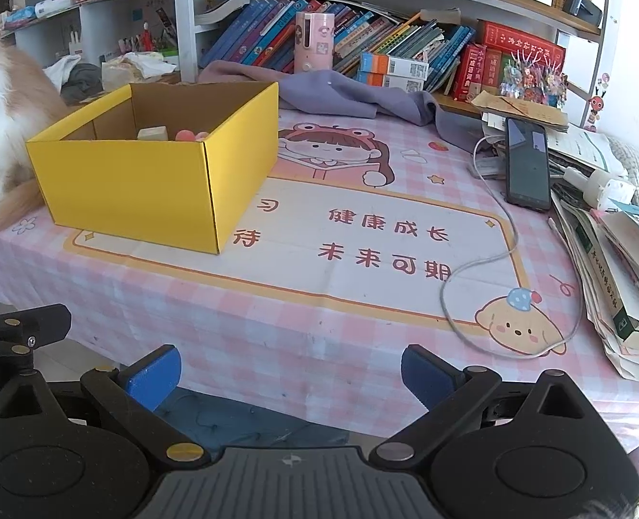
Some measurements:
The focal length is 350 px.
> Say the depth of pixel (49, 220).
36.5cm or so.
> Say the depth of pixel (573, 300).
32.7cm or so.
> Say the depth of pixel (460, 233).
39.9cm or so.
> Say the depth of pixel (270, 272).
32.9cm or so.
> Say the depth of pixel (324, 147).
54.6cm or so.
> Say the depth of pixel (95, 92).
73.9cm or so.
